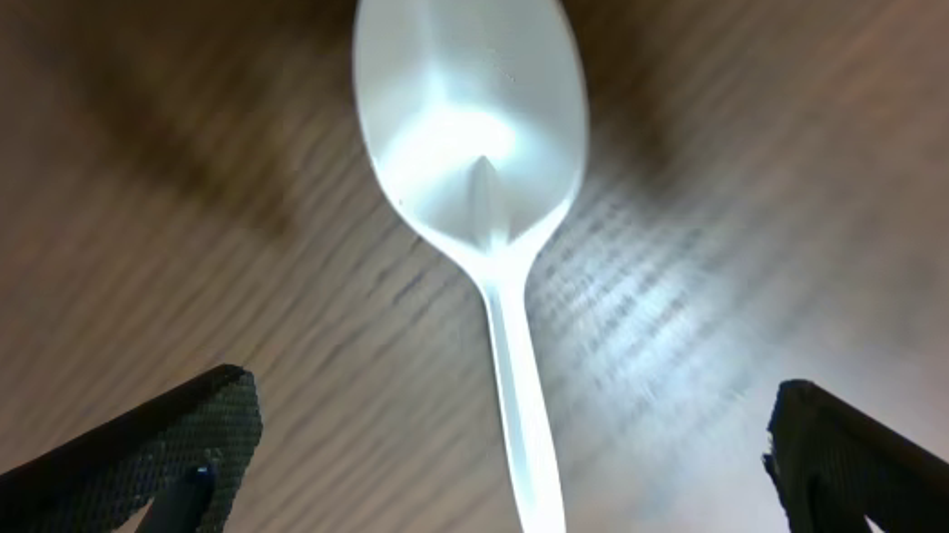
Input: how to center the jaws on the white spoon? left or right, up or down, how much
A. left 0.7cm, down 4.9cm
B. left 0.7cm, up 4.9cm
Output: B
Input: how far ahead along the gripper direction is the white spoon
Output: 2.9cm
